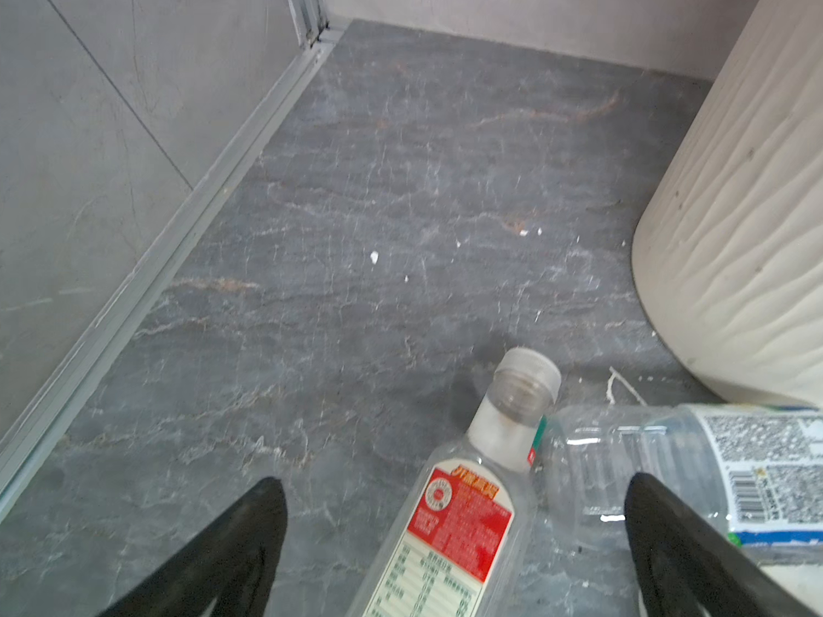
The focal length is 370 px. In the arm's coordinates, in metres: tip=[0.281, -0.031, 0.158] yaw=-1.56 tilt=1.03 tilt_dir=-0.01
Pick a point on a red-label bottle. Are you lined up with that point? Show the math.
Red-label bottle: at (446, 548)
Where the gripper would land if lowered vertically: (446, 520)
Gap right in the picture ≈ 0.000 m
Gap up in the picture ≈ -0.011 m
Picture right, in the arm's axes = (cos(yaw), sin(yaw)) = (cos(-1.56), sin(-1.56)) = (0.011, -1.000)
Picture up, in the arm's axes = (-sin(yaw), cos(yaw)) = (1.000, 0.011)
Move = gap right · picture right + gap up · picture up = 0.000 · (0.011, -1.000) + (-0.011) · (1.000, 0.011) = (-0.011, 0.000) m
Target = tip + move = (0.281, -0.031) + (-0.011, 0.000) = (0.270, -0.031) m
Distance to move = √((-0.011)² + 0.000²) = 0.011 m
Lined up (within 0.02 m)? 0.011 < 0.02, so yes
